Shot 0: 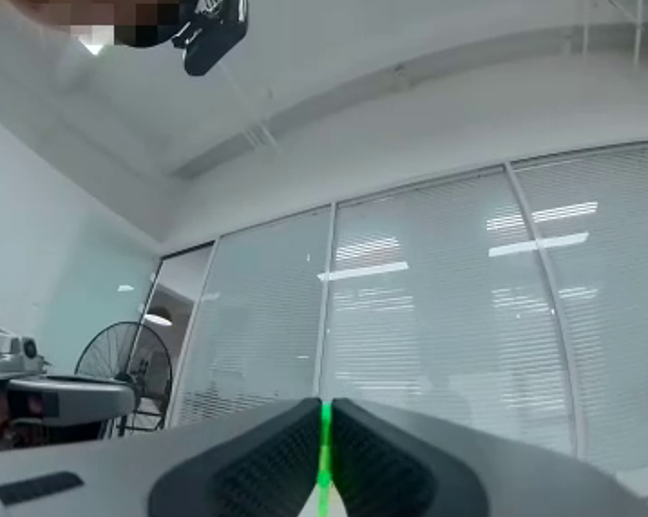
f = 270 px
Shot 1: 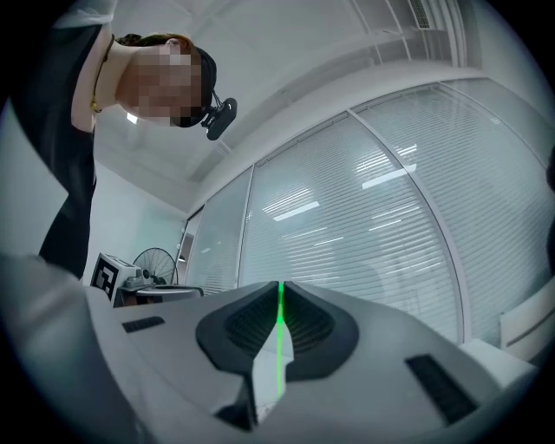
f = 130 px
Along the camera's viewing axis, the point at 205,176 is 2.8 m out.
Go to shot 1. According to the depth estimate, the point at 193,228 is 2.2 m from the camera.
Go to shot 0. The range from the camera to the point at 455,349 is 1.0 m.
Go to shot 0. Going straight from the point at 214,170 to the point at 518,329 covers 3.1 m.
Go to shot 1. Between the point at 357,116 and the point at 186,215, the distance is 3.0 m.
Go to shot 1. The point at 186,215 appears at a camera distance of 2.3 m.
